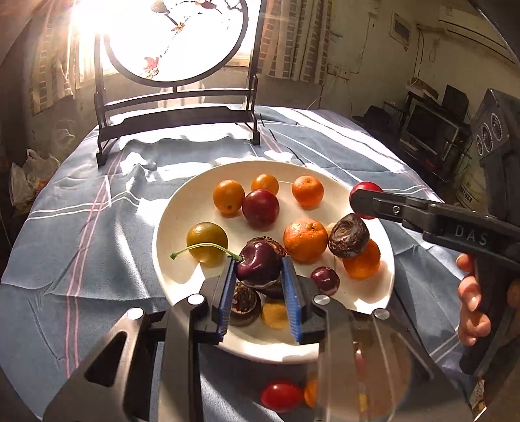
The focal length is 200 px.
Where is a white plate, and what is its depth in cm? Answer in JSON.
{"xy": [181, 277], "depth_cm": 16.4}
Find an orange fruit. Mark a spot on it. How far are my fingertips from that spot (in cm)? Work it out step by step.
Where the fingertips would meet: pixel (257, 265), depth ≈ 13.1 cm
Orange fruit: pixel (305, 238), depth ≈ 18.2 cm
Forward = object depth − fingertip depth = 18.2 − 13.1 = 5.1 cm
Right of the fingertips ≈ 4.5 cm
Down from the fingertips ≈ -1.1 cm
Total distance = √(forward² + right² + down²) = √(5.1² + 4.5² + (-1.1)²) = 6.9 cm
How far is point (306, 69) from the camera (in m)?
0.833
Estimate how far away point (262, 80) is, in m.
0.910
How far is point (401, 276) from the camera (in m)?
0.193
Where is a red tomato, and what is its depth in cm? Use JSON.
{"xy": [365, 185], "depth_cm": 13.8}
